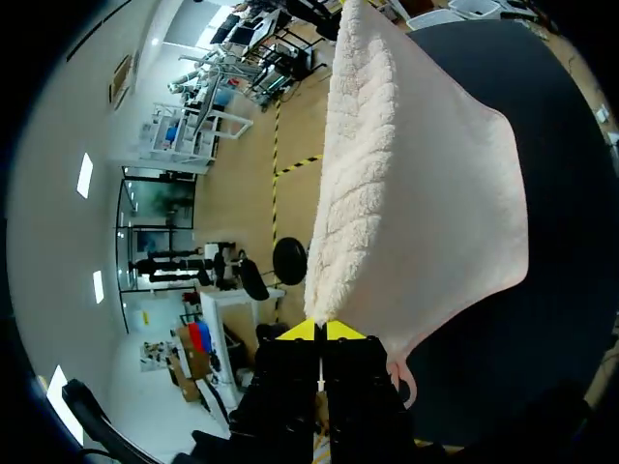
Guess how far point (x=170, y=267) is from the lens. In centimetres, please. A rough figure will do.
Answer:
about 205 centimetres
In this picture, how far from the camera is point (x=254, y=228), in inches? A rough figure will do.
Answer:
about 85 inches
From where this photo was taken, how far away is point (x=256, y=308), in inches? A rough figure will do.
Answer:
about 73 inches
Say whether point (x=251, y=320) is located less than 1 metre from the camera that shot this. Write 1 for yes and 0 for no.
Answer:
0
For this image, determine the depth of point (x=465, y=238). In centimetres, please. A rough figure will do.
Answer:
about 15 centimetres
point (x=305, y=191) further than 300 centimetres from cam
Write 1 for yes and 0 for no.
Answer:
0
